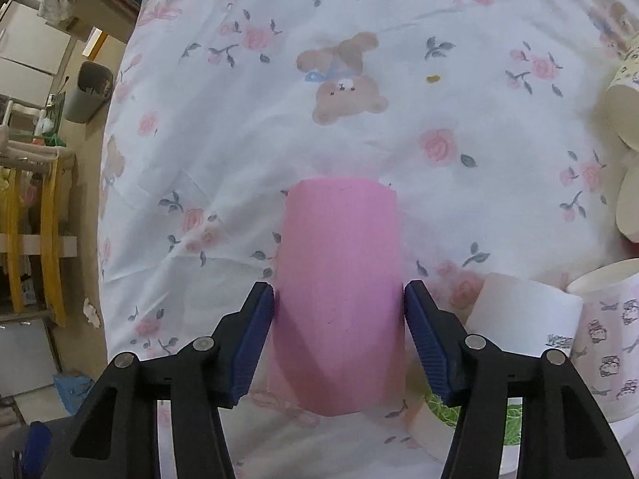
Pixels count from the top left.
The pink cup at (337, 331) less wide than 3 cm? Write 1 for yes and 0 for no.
0

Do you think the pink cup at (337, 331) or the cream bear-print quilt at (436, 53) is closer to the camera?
The pink cup.

